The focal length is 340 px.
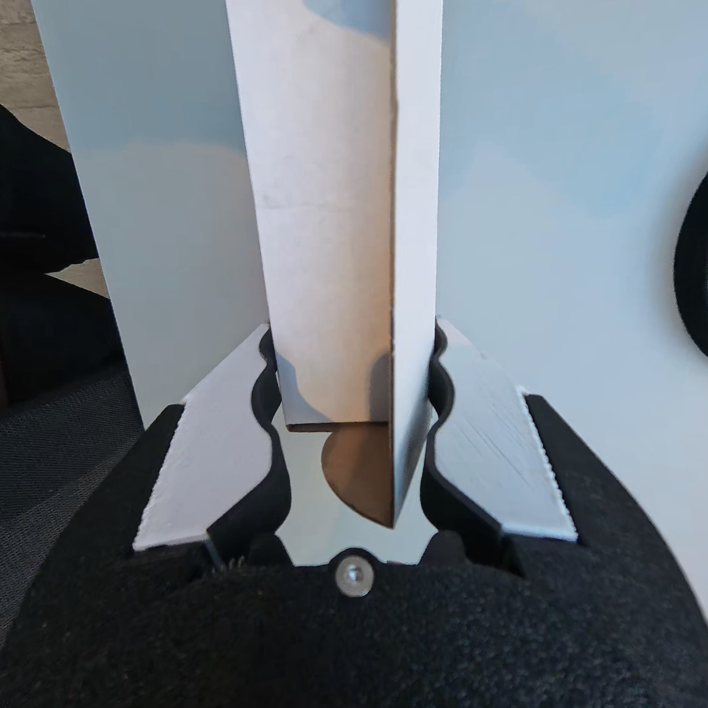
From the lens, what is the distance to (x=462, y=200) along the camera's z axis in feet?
0.650

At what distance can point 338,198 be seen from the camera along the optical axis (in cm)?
10.1

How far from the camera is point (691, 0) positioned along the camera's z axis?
0.166 m

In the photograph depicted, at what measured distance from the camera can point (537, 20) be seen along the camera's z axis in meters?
0.172

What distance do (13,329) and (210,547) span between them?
312 millimetres

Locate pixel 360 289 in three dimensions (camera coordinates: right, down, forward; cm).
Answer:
(0.2, -2.0, 10.9)

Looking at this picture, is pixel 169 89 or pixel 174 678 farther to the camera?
pixel 169 89

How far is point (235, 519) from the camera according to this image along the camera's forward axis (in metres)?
0.064

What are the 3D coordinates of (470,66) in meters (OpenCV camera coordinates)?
(0.061, -0.149, 0.179)

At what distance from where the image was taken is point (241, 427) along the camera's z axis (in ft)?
0.272

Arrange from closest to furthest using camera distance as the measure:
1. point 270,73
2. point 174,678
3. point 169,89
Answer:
1. point 174,678
2. point 270,73
3. point 169,89

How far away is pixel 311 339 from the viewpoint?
115 mm

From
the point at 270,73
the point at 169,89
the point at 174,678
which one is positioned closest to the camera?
the point at 174,678

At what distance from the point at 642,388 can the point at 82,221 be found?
0.552 m

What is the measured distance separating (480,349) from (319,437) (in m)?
0.127

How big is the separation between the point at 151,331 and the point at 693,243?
0.328 meters

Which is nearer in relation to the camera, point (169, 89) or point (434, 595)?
point (434, 595)

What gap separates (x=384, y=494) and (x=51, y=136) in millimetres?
1246

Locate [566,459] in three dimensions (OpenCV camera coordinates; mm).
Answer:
(47, 23, 75)

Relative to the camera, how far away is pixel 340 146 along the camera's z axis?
9.6 cm

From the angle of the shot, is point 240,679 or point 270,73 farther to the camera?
point 270,73

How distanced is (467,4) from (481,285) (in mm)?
139

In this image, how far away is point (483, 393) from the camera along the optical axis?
94 millimetres
